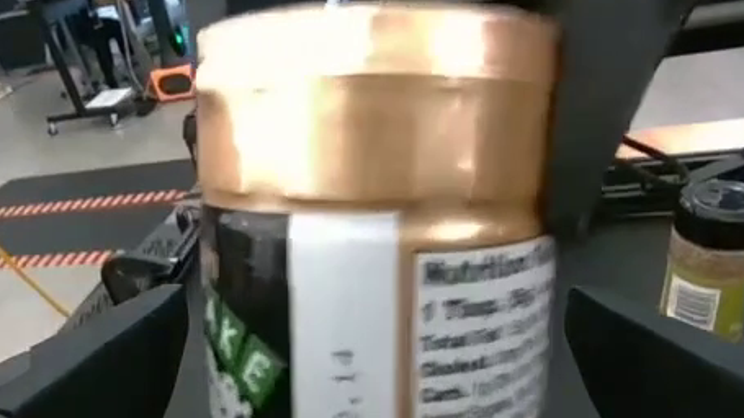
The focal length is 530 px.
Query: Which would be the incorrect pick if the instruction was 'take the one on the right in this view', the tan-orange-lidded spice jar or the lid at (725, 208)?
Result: The tan-orange-lidded spice jar
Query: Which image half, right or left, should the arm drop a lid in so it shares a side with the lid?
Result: Right
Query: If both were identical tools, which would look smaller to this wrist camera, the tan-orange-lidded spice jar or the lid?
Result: The lid
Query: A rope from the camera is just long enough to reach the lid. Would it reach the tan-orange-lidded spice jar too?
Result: Yes
